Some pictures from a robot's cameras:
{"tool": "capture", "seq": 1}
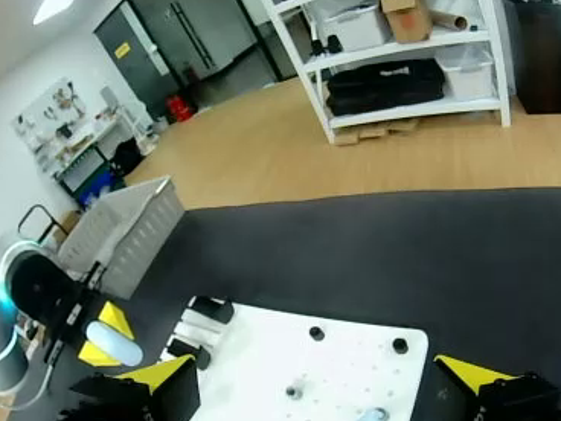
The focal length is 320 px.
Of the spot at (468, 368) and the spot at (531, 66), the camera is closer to the spot at (468, 368).
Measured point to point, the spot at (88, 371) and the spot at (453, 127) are 6.6 feet apart.
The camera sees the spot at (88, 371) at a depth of 1.4 feet.
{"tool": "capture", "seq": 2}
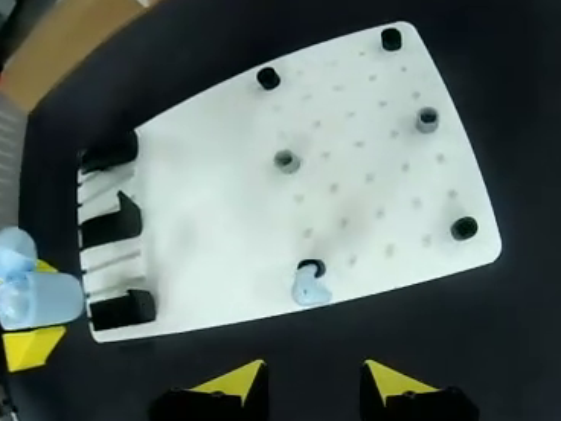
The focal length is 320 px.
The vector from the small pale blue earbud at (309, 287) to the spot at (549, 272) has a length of 0.4 feet.
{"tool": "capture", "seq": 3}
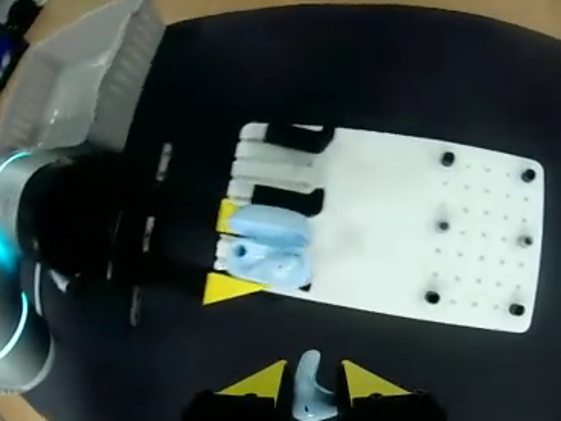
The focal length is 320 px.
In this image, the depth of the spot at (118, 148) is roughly 1.2 feet.
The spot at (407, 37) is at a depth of 1.0 feet.
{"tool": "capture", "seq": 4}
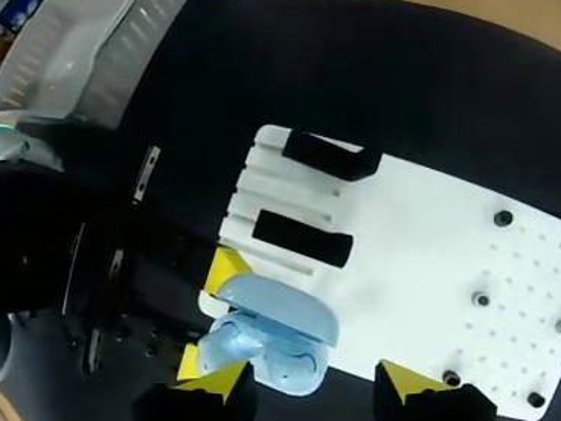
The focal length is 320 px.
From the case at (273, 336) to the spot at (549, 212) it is 0.7 feet.
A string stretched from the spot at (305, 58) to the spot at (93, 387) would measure 1.3 feet.
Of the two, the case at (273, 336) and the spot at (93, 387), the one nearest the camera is the case at (273, 336).
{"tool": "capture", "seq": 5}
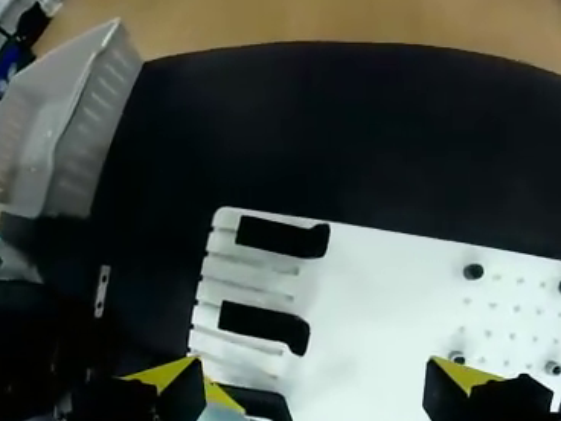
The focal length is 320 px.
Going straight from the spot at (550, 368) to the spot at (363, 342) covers 0.5 feet.
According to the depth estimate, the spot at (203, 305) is 0.8 feet from the camera.
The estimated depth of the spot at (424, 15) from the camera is 3.8 feet.
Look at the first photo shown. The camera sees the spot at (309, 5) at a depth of 6.2 feet.
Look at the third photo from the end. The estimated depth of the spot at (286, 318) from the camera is 0.9 feet.
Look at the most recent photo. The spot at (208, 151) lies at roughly 0.9 feet from the camera.
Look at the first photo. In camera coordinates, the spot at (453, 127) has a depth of 5.6 feet.
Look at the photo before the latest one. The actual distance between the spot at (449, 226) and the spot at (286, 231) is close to 0.4 feet.
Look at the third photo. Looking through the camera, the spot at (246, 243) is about 0.6 feet away.
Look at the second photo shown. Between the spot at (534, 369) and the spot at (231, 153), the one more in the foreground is the spot at (534, 369).
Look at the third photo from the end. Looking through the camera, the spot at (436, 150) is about 0.9 feet away.
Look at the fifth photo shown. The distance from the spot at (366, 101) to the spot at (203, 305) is 0.7 feet.
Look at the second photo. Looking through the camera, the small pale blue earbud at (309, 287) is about 0.4 feet away.
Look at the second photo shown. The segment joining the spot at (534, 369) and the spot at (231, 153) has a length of 0.7 feet.
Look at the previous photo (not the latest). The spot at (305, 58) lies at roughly 0.9 feet from the camera.
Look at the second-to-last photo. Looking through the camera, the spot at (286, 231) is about 0.7 feet away.
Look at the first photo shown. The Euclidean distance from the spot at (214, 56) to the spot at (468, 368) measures 14.9 feet.
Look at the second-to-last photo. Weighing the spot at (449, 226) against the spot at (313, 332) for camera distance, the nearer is the spot at (313, 332).
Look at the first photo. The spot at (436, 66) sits 5.4 feet from the camera.
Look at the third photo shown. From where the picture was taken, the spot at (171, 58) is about 1.3 feet away.
